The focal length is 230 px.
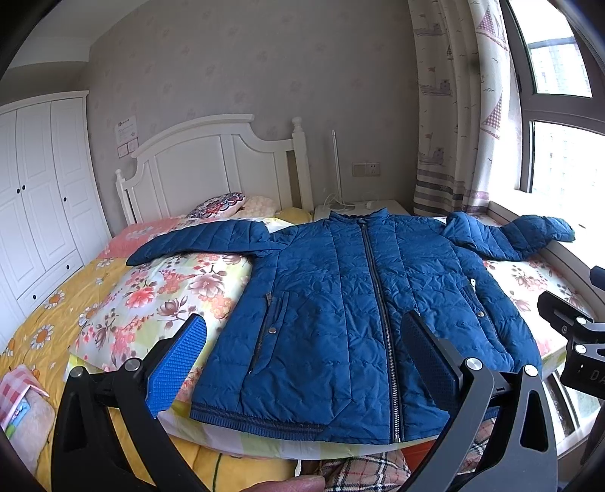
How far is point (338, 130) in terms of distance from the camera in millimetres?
1207

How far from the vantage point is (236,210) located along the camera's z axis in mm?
1168

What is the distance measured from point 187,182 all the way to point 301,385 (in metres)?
1.52

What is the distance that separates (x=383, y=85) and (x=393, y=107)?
15.1cm

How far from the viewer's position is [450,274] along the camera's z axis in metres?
0.40

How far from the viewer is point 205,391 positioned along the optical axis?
233 mm

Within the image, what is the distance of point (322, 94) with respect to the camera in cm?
111.8

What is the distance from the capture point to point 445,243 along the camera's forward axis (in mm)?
494

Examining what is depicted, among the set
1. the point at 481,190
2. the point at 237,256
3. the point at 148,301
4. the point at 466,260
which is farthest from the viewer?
the point at 481,190

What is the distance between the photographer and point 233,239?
557mm

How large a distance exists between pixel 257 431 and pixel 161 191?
5.538ft

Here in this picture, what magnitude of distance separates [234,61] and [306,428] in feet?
5.50

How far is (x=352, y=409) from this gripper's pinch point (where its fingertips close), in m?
0.17

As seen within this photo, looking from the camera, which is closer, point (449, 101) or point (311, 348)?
point (311, 348)

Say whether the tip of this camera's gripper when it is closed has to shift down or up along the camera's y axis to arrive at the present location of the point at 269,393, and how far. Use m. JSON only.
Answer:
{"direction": "down", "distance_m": 0.132}

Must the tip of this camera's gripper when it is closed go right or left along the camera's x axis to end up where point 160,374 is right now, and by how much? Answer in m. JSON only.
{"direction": "left", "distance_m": 0.053}

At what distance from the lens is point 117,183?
1.37 m

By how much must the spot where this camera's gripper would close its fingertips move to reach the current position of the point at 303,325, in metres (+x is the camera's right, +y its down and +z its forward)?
(-0.004, 0.073, 0.198)

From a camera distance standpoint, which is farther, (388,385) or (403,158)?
(403,158)

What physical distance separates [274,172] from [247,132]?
0.30 metres

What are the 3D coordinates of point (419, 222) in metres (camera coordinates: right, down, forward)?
(0.333, -0.085, 0.623)

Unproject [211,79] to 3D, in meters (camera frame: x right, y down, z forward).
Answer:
(-0.607, -1.099, 1.093)

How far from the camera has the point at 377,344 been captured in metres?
0.28

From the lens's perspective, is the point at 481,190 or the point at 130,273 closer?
the point at 130,273

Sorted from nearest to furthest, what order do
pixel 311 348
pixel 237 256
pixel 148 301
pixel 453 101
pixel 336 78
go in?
pixel 311 348 → pixel 148 301 → pixel 237 256 → pixel 453 101 → pixel 336 78

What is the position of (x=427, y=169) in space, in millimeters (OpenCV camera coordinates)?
(609, -411, 1002)

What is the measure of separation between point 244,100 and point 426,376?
1.51 m
